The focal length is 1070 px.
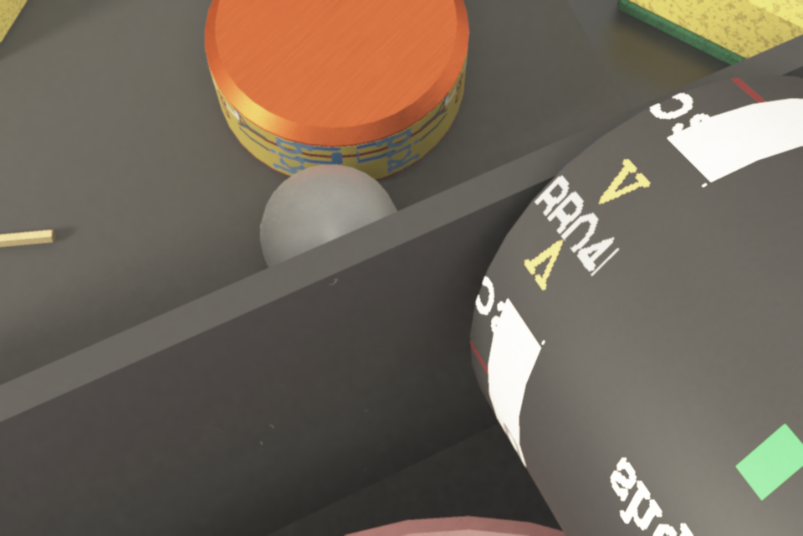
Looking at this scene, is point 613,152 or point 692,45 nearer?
point 613,152

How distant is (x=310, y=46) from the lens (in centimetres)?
33.6

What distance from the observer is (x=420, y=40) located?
33.7 centimetres

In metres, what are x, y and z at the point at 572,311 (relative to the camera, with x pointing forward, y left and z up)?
(0.151, -0.024, -0.006)

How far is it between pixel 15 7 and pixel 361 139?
0.144 m

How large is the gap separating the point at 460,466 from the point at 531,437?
0.529 ft

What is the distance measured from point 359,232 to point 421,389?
0.089 metres

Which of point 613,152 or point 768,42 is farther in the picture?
point 768,42

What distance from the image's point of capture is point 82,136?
364 mm

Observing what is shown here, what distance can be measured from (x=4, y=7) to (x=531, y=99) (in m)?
0.186

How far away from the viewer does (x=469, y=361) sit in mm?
244

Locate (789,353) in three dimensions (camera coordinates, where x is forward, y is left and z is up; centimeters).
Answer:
(12.6, -4.6, -1.0)

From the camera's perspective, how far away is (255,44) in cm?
33.6

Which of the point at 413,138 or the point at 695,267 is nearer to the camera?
the point at 695,267

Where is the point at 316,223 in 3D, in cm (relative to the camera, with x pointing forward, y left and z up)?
(30.5, 2.4, 1.3)

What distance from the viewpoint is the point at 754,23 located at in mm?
351

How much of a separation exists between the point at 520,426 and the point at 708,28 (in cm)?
24.3

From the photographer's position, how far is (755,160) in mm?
147

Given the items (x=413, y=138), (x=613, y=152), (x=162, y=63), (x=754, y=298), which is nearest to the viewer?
(x=754, y=298)

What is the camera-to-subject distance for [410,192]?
355mm

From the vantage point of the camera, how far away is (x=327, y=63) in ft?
1.095

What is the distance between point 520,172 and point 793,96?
42 millimetres

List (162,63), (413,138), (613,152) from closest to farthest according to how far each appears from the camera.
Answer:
(613,152), (413,138), (162,63)
